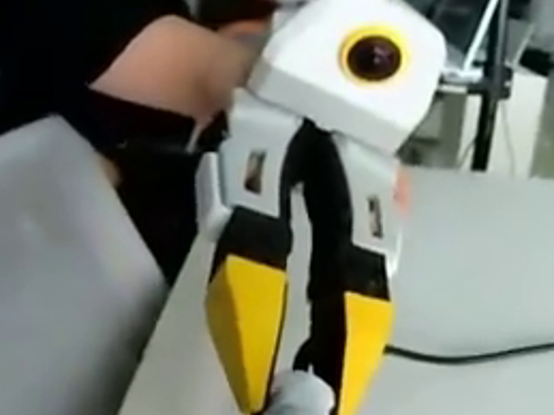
From where the picture was taken, the surface at (155, 398) is about 27.4 cm away.
From where the picture was taken, the surface at (302, 95) is about 18.1 cm away.
From where the picture was taken, the surface at (244, 283) is about 14.2 cm away.
From where the picture was taken, the surface at (22, 351) is about 25.2 cm away.
From where the picture was taken, the surface at (82, 407) is about 27.3 cm away.
